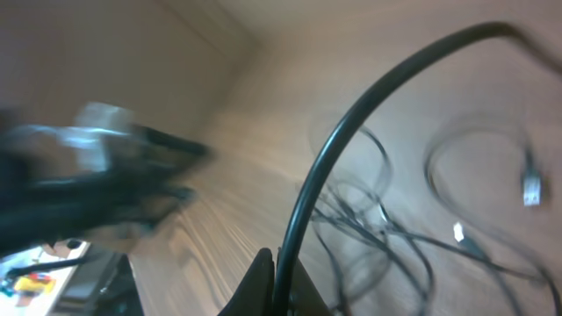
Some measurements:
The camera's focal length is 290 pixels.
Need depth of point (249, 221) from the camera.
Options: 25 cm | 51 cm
51 cm
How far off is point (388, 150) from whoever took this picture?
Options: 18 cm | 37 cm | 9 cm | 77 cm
37 cm
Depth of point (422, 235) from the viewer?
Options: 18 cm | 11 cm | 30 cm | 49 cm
30 cm
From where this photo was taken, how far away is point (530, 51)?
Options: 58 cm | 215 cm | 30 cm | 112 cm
30 cm
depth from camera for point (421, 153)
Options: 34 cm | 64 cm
34 cm
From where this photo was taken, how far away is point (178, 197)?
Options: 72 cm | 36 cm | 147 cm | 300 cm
36 cm
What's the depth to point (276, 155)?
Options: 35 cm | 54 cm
54 cm
